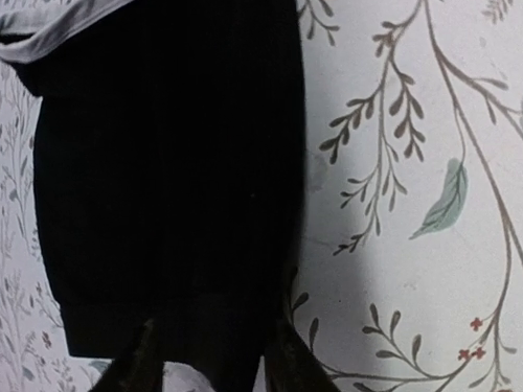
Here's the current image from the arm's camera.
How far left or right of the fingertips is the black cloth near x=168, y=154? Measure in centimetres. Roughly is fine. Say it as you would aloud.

two centimetres left

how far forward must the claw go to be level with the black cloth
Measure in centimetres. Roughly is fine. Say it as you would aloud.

seven centimetres

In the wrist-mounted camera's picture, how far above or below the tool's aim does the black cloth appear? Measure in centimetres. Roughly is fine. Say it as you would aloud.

two centimetres up

